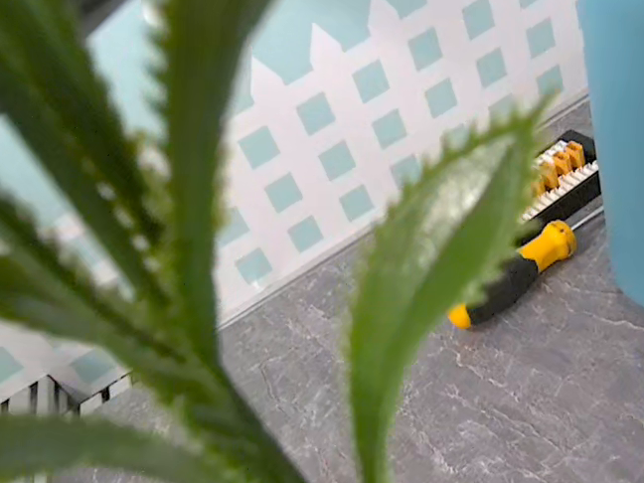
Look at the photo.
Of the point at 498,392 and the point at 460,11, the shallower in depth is the point at 498,392.
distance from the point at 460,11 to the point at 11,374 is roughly 527 mm
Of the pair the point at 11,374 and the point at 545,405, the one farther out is the point at 11,374.
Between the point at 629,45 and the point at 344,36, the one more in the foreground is the point at 629,45.
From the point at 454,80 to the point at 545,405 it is 365 mm.
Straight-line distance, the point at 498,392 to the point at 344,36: 341 mm.
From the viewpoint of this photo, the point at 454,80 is 669 mm away.
